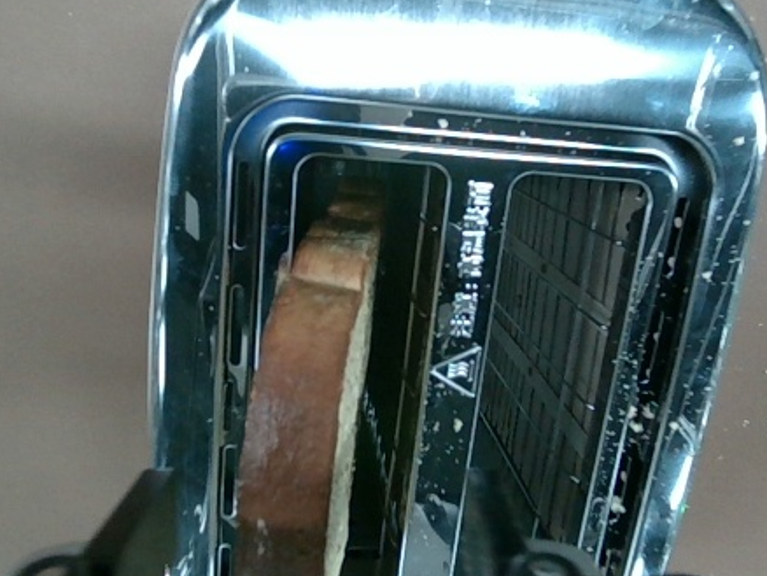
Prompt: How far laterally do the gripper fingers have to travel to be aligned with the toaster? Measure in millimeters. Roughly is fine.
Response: Right: 53 mm.

